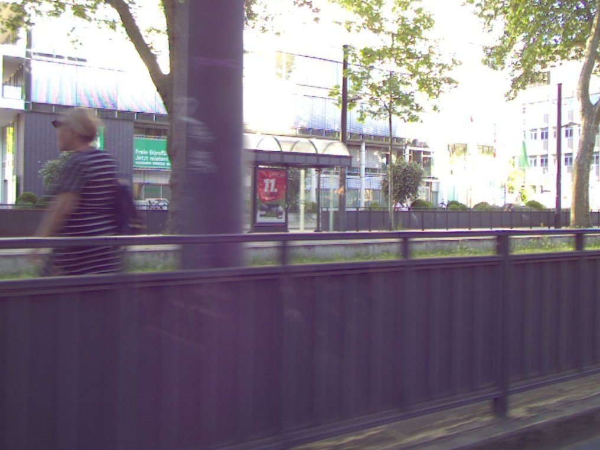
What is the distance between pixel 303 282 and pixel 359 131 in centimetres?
4349

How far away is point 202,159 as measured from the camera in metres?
2.43

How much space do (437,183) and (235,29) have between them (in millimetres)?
59031

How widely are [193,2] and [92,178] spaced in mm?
1127

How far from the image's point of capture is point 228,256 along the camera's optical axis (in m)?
2.50

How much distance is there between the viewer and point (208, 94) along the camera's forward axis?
7.93 feet

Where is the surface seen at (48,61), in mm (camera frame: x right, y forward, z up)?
(-15989, 35249, 10003)

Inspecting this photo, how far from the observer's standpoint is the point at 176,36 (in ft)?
7.82

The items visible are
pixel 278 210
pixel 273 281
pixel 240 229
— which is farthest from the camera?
pixel 278 210

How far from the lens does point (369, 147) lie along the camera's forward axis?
2147 inches

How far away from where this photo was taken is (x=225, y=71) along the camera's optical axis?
7.99 feet

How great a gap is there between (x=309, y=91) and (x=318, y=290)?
40726 mm

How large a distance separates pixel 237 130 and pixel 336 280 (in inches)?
277

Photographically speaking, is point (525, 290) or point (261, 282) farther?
point (261, 282)

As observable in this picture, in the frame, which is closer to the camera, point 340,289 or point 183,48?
point 183,48

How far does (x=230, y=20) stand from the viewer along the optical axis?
2426 millimetres

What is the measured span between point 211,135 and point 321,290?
631cm

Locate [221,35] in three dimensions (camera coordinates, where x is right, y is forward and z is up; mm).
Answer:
(-338, 2433, 782)

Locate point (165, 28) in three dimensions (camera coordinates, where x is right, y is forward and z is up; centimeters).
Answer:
(-58, 242, 81)

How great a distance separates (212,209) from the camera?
243 centimetres

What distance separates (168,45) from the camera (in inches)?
95.0

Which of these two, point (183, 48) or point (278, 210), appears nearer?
point (183, 48)

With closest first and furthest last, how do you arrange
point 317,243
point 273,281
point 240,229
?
point 240,229 < point 273,281 < point 317,243
